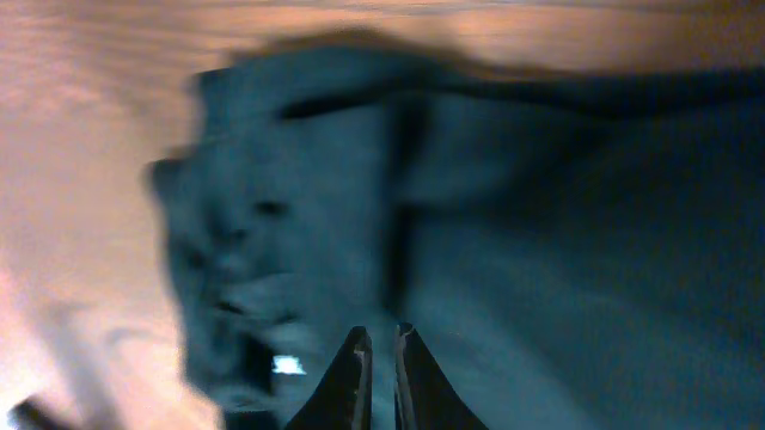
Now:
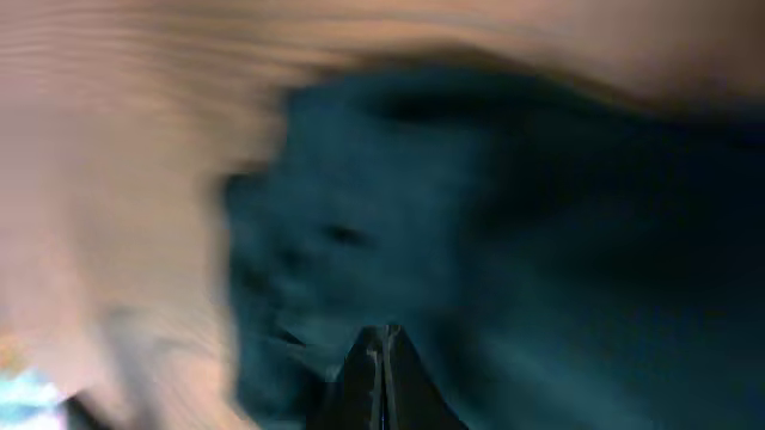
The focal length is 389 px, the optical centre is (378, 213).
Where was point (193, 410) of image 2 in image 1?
[150, 395]
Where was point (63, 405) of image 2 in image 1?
[14, 413]
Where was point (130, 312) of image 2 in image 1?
[75, 308]
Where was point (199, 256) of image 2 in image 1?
[137, 244]
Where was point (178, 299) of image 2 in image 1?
[122, 289]
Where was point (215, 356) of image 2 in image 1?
[165, 340]
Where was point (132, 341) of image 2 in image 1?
[80, 336]
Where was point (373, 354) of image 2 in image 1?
on the gripper
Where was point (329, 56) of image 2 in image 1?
[238, 41]
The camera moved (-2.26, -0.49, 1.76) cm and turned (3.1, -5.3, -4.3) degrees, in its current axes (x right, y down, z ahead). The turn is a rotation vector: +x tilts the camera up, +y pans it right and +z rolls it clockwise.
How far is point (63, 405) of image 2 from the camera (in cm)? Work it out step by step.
Match in image 1: (14, 413)
Lens distortion: small
Without the rotation = (14, 413) rotated by (-3.1, 5.3, 4.3) degrees = (54, 398)
Disparity in x = 54 − 63 = -9 px, too small to triangulate
Estimated depth ≈ 54.4 cm
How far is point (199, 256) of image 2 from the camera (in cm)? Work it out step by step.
Match in image 1: (137, 244)
Lens distortion: small
Without the rotation = (137, 244) rotated by (-3.1, 5.3, 4.3) degrees = (181, 247)
Disparity in x = 181 − 199 = -18 px
Pixels from centre = 181 − 378 = -197 px
Depth = (focal length × move right − pixels from centre × move ahead) / disparity = (389 × (-2.26) − (-197) × 1.76) / (-18) = (-879.14 − (-346.72)) / (-18) = -532.42 / (-18) = 29.6 cm
